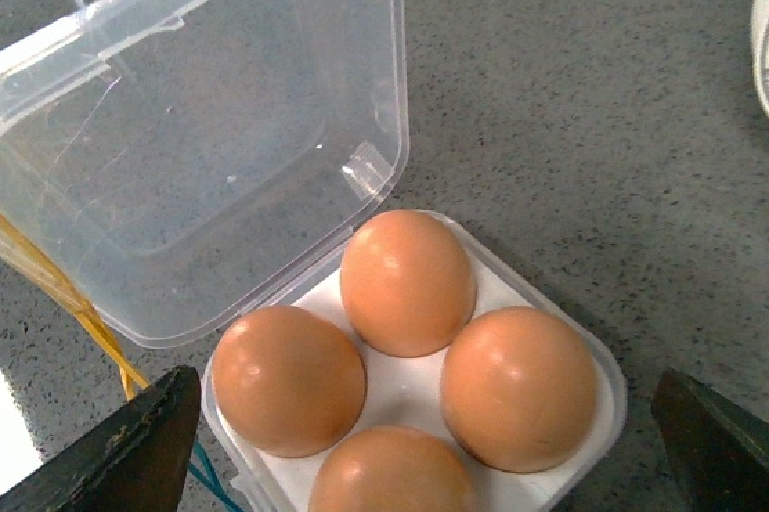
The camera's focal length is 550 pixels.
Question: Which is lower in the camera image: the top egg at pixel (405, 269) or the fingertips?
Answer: the fingertips

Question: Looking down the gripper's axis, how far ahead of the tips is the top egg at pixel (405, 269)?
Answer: 6.0 centimeters

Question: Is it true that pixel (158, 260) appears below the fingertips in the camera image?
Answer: no

